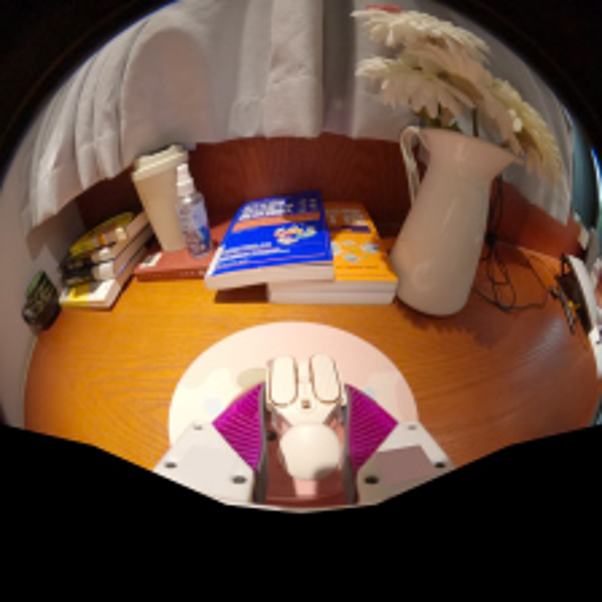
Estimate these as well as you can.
The z-distance from the camera to the spot at 479,321 is 27 cm.
The camera sees the spot at 130,280 at a depth of 35 cm.
Checking the spot at 302,219 against the spot at 436,302, the one with less depth is the spot at 436,302.
Between the spot at 337,157 and the spot at 485,194, the one that lies farther from the camera is the spot at 337,157.
The estimated depth of the spot at 151,361 from the camera is 24 cm.
